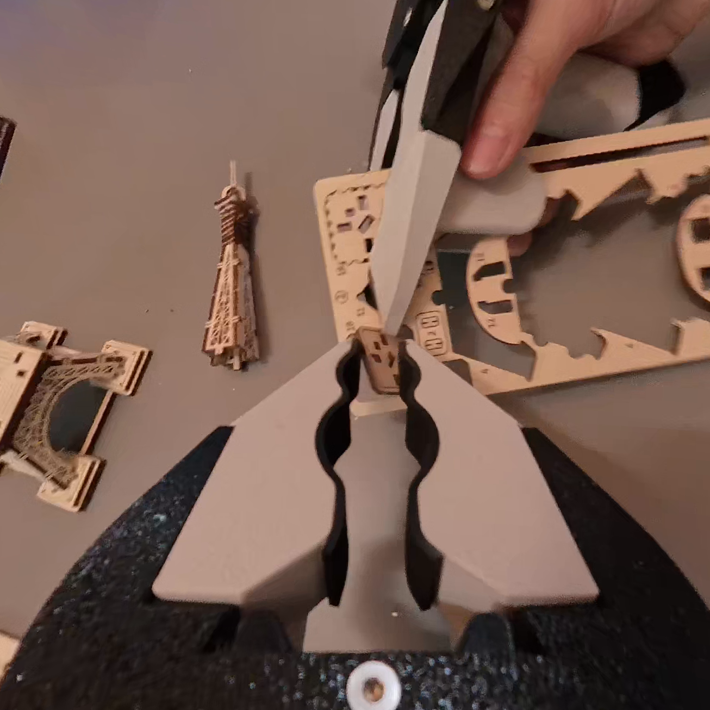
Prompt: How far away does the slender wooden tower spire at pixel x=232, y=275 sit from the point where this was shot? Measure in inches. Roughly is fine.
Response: Roughly 9 inches from the viewpoint.

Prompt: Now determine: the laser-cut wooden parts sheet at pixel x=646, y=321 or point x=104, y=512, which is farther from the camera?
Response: I think point x=104, y=512.

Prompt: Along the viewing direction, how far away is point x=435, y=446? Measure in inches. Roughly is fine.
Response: 4 inches or so.

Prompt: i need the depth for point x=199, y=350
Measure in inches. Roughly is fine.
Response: The camera is 9 inches from point x=199, y=350.

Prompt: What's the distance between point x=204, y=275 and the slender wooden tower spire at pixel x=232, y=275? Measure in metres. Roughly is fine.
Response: ~0.03 metres

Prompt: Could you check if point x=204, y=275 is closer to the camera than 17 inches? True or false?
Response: true

